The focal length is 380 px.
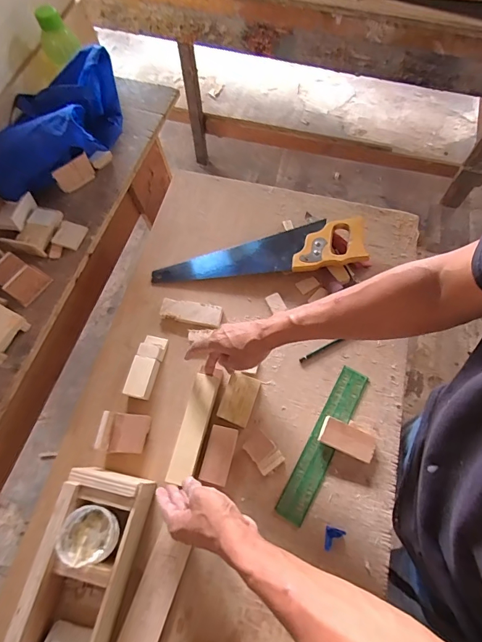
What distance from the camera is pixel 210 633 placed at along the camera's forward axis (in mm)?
541

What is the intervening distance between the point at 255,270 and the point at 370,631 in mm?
530

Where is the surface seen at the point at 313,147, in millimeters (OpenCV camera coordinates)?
(308, -736, 1546)

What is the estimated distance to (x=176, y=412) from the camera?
0.645 m

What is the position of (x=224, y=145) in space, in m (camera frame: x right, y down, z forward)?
(-0.078, -0.829, 1.741)

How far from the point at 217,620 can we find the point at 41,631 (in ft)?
0.733

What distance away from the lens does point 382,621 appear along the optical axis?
13.25 inches

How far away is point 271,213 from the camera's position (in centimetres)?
77.4

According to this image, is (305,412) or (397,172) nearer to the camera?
(305,412)

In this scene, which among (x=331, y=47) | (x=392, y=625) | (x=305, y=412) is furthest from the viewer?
(x=331, y=47)

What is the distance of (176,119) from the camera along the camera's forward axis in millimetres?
1668

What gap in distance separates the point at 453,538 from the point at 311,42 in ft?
4.394

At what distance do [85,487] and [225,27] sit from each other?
4.401ft

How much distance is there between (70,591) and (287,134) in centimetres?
153.4

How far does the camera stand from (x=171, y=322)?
2.294 feet

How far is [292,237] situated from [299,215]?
0.228 feet

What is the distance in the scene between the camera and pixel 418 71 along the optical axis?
3.665 feet

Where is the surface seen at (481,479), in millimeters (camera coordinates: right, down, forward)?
(195, 127, 304)

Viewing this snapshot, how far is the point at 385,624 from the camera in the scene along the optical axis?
333mm

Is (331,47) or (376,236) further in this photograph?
(331,47)

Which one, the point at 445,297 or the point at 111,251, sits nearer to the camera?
the point at 445,297

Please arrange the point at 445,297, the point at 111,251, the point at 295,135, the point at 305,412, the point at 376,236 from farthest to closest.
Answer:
1. the point at 295,135
2. the point at 111,251
3. the point at 376,236
4. the point at 305,412
5. the point at 445,297

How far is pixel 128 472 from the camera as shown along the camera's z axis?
61.6cm
